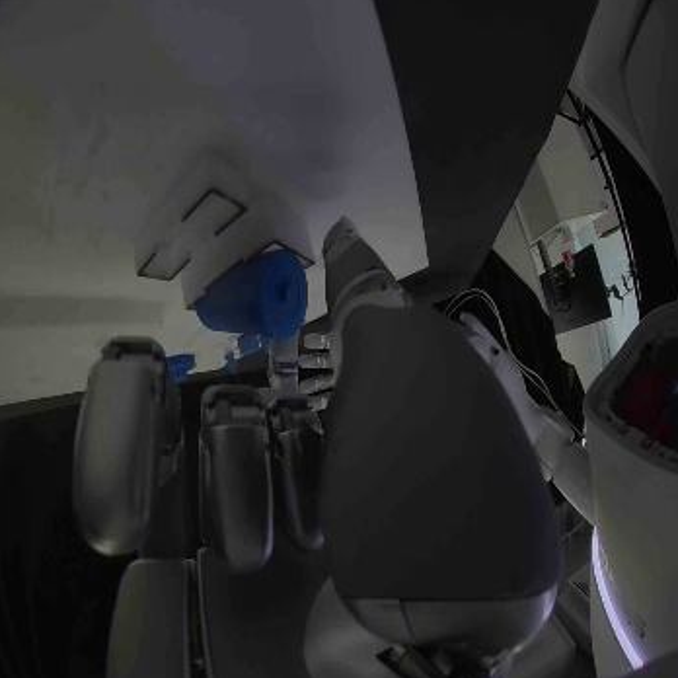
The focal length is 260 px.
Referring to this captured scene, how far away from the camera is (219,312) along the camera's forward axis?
12.3 cm

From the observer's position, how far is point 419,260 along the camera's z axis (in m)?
0.277

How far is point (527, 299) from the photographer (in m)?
1.171

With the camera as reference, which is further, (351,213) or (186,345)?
(186,345)

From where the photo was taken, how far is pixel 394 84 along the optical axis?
0.253ft

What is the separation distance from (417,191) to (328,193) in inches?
2.41

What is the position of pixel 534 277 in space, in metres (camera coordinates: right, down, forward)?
(1.077, -0.285, 1.208)

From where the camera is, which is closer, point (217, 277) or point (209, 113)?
point (209, 113)

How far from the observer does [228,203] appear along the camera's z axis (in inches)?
3.35

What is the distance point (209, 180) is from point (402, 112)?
0.076 m

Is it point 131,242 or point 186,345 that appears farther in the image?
point 186,345

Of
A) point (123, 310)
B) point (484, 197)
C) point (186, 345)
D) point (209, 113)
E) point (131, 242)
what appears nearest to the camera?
point (209, 113)

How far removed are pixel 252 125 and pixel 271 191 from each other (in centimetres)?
3.4

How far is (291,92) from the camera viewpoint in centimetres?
6.9

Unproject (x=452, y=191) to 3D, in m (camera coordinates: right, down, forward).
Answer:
(0.078, -0.081, 0.162)

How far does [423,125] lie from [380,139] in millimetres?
21

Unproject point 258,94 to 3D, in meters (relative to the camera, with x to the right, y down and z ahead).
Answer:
(-0.024, -0.060, 0.065)

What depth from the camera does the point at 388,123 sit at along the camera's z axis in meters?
0.094

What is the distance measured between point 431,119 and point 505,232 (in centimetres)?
146.7

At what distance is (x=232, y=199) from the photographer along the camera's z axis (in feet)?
0.278

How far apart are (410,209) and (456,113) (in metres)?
0.072

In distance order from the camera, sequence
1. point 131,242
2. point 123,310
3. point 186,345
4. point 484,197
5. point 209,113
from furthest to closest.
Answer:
point 186,345
point 484,197
point 123,310
point 131,242
point 209,113

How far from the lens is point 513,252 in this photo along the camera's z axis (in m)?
1.225
